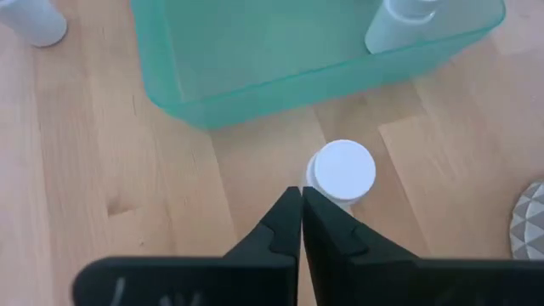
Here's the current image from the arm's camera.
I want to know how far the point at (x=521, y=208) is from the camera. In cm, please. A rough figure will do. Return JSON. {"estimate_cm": 21}
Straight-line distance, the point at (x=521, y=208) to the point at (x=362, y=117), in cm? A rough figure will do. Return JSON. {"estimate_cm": 14}
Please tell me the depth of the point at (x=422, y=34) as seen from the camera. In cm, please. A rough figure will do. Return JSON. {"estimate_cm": 22}
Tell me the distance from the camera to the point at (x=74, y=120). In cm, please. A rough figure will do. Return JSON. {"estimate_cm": 24}
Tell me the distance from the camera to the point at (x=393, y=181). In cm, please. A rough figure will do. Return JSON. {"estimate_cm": 23}
